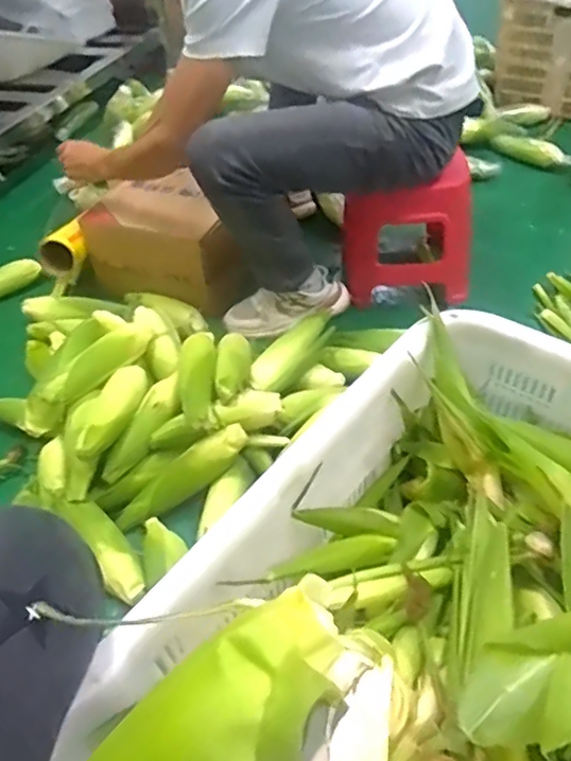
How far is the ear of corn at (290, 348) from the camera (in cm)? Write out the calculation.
Edge pixels: (329, 315), (255, 389)
Physical size ~ 19.7 cm
Size in pixels = sqrt((329 - 255)**2 + (389 - 315)**2) = 105 px
Focal length ~ 590 px
Depth = focal length * physical size / size in pixels = 590 * 19.7 / 105 = 110.7 cm
